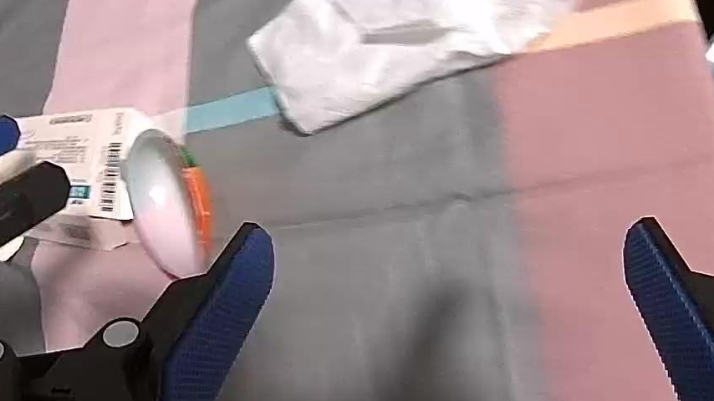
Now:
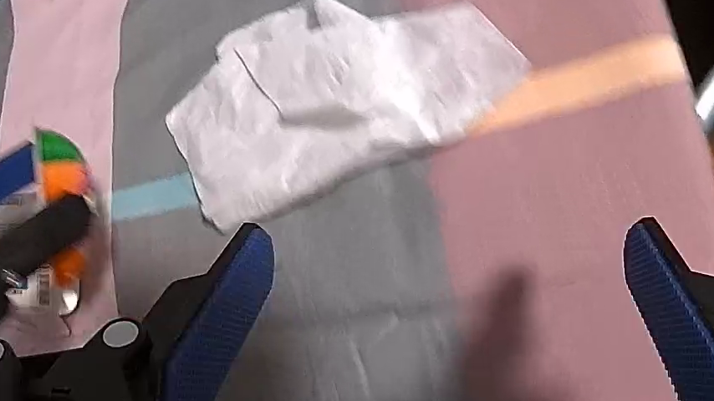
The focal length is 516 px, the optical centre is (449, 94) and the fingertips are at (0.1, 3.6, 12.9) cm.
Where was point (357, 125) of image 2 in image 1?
[437, 40]
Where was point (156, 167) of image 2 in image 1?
[235, 85]
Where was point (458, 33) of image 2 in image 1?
out of view
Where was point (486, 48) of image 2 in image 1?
out of view
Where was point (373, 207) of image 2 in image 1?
[443, 110]
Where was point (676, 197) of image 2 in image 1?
[694, 125]
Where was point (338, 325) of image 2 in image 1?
[407, 213]
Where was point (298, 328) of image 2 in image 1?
[370, 217]
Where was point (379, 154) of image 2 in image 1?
[458, 62]
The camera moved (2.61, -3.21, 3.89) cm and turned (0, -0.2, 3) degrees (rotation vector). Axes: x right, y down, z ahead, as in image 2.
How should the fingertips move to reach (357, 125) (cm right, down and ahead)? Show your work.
Same point in image 1: (437, 40)
Lens distortion: small
Without the rotation = (437, 40) rotated by (0, 0.2, -3) degrees = (436, 41)
Disparity in y = 41 - 125 = -84 px
Pixels from centre = 41 - 94 = -53 px
Depth = (focal length × move down - pixels from centre × move ahead) / disparity = (516 × (-3.21) - (-53) × 3.89) / (-84) = (-1656.36 - (-206.17)) / (-84) = -1450.19 / (-84) = 17.3 cm
Right of the camera = (x - centre x) × depth / focal length = (357 - 449) × 17.3 / 516 = -3.1 cm
Down from the camera = (y - centre y) × depth / focal length = (125 - 94) × 17.3 / 516 = 1.0 cm
From the fingertips = (right, down, depth) - fingertips = (-3.1, 1.0, 17.3) - (0.1, 3.6, 12.9) = (-3.2, -2.6, 4.4) cm
If I closed now, would that point be between the fingertips? no
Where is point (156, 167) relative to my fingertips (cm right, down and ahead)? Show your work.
Same point in image 1: (235, 85)
Lens distortion: too large to triangulate
Depth by eye ≈ 20.3 cm
Right of the camera ≈ -13.2 cm
Down from the camera ≈ 3.3 cm
From the fingertips = (right, down, depth) - fingertips = (-13.2, 3.3, 20.3) - (0.1, 3.6, 12.9) = (-13.3, -0.3, 7.4) cm
If I closed now, would that point be between the fingertips? no
